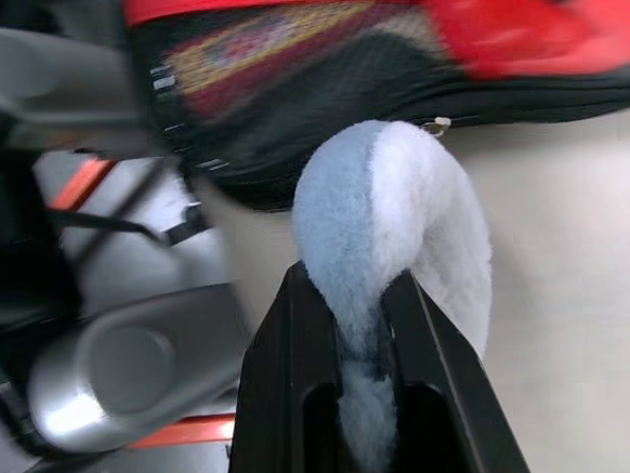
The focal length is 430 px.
please estimate depth for the spot at (89, 380) approximately 27.3 centimeters
I want to know how far the spot at (86, 336) is from the camera. approximately 28.1 centimeters
Say whether the spot at (7, 114) sits closer to the lens than the spot at (134, 249) does. True or false? true
Hey, which is nearer the camera, the spot at (155, 122) or the spot at (135, 399)? the spot at (155, 122)
Give the depth of the spot at (17, 71) relative to the camera. approximately 30.2 centimeters
